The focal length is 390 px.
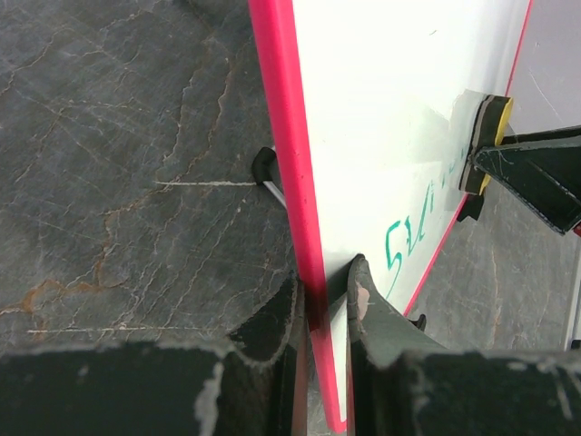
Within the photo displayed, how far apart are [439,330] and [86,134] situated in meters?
0.285

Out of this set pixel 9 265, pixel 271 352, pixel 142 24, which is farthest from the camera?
pixel 142 24

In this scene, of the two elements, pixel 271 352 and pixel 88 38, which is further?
pixel 88 38

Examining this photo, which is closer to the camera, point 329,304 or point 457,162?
point 329,304

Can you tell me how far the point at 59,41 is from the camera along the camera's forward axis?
8.47 inches

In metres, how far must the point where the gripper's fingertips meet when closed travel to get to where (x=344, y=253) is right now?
0.023

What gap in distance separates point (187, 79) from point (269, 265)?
125 mm

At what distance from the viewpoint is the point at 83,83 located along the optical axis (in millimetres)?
216

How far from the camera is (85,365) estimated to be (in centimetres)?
3.5

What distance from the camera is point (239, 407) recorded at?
0.049m

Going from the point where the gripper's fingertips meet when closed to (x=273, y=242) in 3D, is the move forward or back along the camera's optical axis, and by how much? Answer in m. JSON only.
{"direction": "forward", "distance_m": 0.104}

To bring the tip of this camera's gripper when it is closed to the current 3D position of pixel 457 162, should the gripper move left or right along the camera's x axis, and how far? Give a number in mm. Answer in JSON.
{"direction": "right", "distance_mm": 100}

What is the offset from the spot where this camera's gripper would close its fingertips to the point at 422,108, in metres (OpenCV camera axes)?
(0.040, -0.064, 0.008)

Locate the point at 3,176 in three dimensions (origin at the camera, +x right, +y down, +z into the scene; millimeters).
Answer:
(-127, -18, 188)

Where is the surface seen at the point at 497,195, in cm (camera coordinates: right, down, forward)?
(23.5, -2.5, 42.0)

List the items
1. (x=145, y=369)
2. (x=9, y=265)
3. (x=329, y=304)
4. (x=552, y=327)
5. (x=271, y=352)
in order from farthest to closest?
(x=552, y=327) → (x=9, y=265) → (x=329, y=304) → (x=271, y=352) → (x=145, y=369)

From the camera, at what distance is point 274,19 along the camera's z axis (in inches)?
2.80

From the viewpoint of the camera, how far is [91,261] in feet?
0.648

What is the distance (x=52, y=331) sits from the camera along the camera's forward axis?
18.3cm

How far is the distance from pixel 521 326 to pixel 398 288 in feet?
0.863

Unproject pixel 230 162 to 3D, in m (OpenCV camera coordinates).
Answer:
(-0.037, -0.035, 0.250)

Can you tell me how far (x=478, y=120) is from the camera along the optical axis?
10.44 inches

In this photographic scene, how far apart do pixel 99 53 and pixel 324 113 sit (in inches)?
7.23

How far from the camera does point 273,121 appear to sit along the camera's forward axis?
8.5 centimetres

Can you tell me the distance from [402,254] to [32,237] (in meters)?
0.173

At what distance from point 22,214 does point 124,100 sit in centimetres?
7.9
